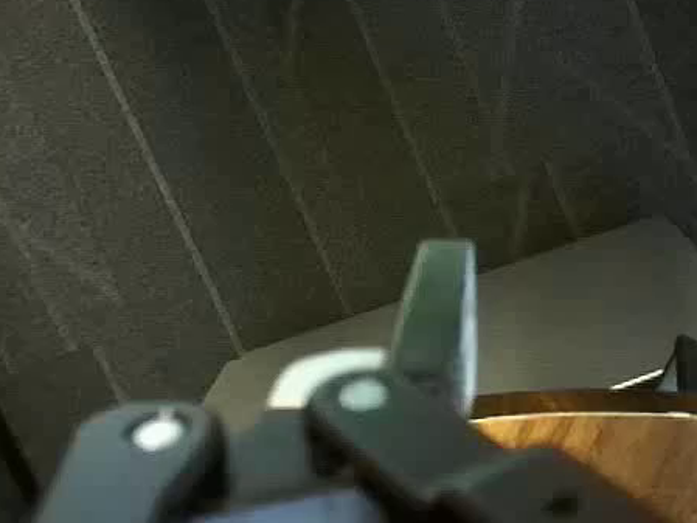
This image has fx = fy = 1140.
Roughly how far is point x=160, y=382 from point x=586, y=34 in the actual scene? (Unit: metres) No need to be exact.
~0.70 m

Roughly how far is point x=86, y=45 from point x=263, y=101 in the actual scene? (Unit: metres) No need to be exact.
~0.22 m

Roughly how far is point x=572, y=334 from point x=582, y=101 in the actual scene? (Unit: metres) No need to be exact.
~0.41 m

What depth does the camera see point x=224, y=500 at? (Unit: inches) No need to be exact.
4 in, roughly.

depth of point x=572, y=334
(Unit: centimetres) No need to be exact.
The depth is 112 cm.

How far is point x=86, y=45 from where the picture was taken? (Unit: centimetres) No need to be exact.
145 cm, roughly.

